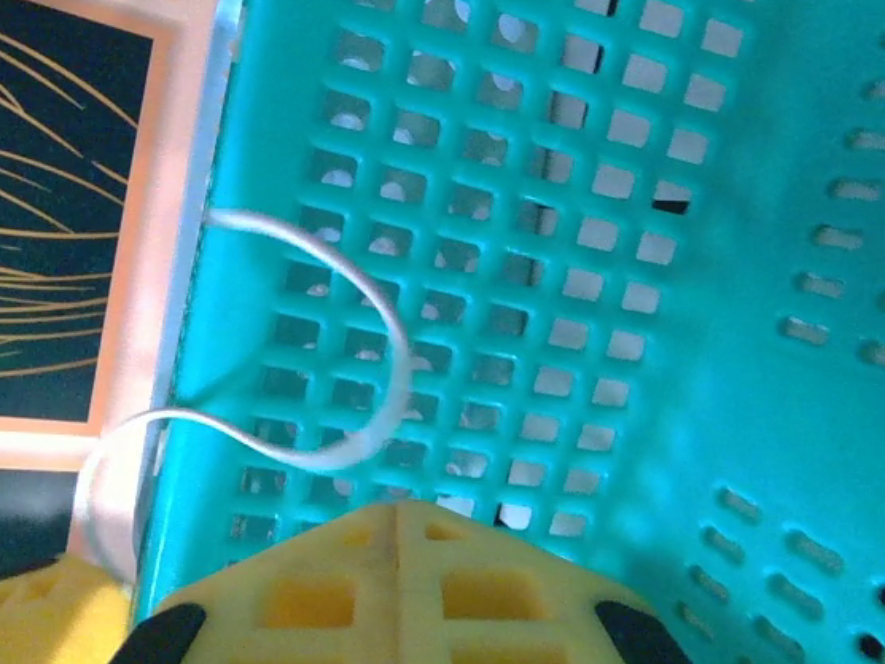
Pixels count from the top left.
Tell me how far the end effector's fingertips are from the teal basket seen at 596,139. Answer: 0.088 m
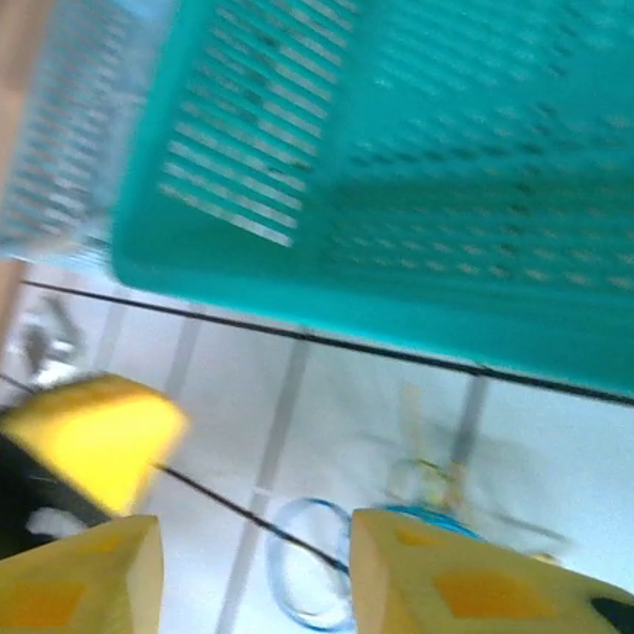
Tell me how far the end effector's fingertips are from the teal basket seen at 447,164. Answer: 0.231 m
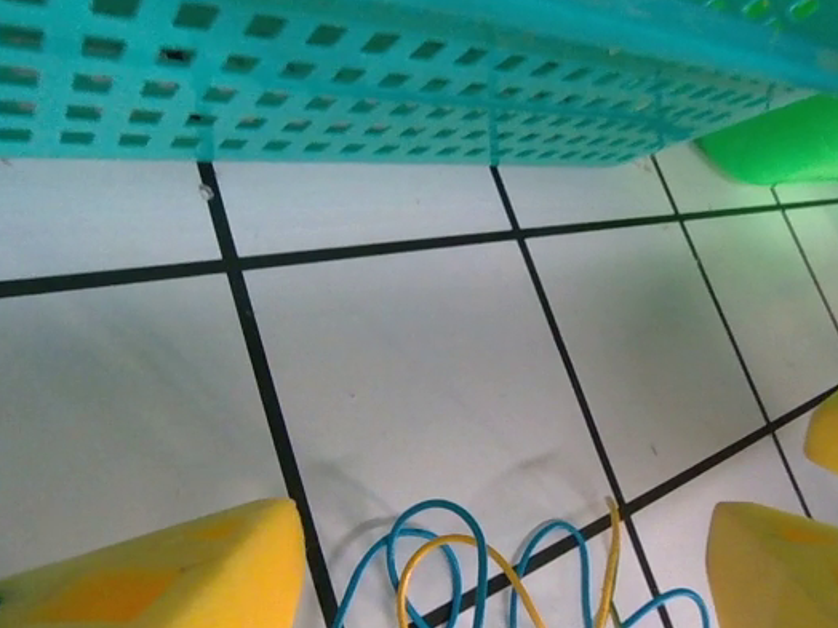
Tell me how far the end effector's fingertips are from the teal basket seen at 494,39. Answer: 0.091 m
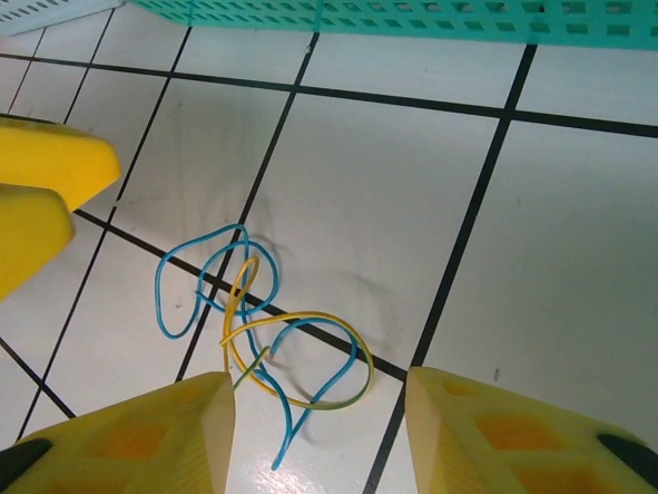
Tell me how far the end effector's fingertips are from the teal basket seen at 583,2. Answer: 0.123 m
